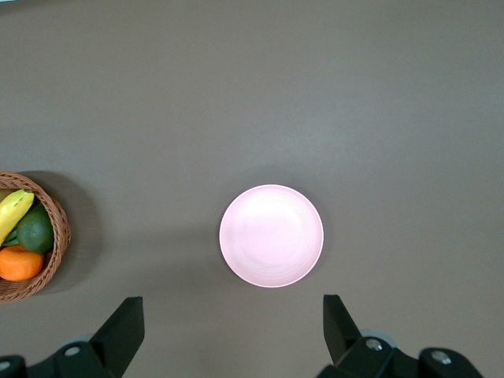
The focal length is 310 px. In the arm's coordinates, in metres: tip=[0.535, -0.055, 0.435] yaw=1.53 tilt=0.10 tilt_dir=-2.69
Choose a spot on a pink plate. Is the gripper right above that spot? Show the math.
Pink plate: at (272, 236)
Going straight down, the gripper lands at: (257, 214)
Gap right in the picture ≈ 0.030 m
Gap up in the picture ≈ -0.043 m
Picture right, in the arm's axes = (cos(yaw), sin(yaw)) = (cos(1.53), sin(1.53)) = (0.041, 0.999)
Picture up, in the arm's axes = (-sin(yaw), cos(yaw)) = (-0.999, 0.041)
Move = gap right × picture right + gap up × picture up = 0.030 × (0.041, 0.999) + (-0.043) × (-0.999, 0.041) = (0.044, 0.028) m
Goal = tip + move = (0.535, -0.055) + (0.044, 0.028) = (0.579, -0.027) m
Distance to move = √(0.044² + 0.028²) = 0.052 m
Lined up (within 0.02 m)? 0.052 ≥ 0.02, so no
